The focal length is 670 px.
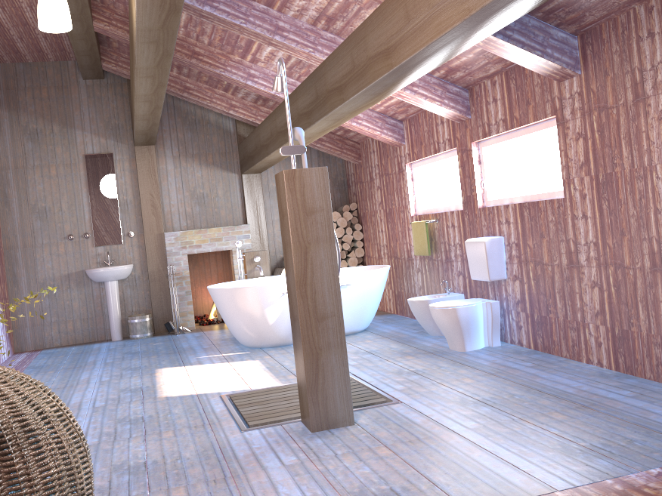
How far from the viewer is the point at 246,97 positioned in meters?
8.28

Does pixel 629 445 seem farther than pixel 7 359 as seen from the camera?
No

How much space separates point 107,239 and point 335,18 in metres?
4.78

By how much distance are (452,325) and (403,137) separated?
262 cm

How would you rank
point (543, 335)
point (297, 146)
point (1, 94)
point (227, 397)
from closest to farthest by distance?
point (297, 146), point (227, 397), point (543, 335), point (1, 94)

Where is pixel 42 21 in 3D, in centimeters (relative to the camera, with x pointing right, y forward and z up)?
(-155, 354, 122)

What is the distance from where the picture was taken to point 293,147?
13.2ft

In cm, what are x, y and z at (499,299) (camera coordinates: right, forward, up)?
(144, 578, -44)

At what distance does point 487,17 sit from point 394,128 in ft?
14.4

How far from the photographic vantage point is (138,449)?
3.78 metres

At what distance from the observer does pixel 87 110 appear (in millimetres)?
8563

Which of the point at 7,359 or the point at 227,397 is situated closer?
the point at 227,397

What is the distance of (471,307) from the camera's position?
5506 millimetres

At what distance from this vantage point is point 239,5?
17.5 feet

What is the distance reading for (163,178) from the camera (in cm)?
883

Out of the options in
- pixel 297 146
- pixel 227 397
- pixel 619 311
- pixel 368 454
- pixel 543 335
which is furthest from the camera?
pixel 543 335

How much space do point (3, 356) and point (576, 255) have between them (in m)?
6.37

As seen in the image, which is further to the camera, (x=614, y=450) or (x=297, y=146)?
(x=297, y=146)

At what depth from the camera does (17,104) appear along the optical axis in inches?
328

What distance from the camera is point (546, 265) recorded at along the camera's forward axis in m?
5.04

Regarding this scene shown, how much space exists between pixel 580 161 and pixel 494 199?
1307 mm

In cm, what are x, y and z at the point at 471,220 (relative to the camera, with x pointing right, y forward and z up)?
(127, 610, 25)

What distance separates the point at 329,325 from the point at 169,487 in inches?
47.2
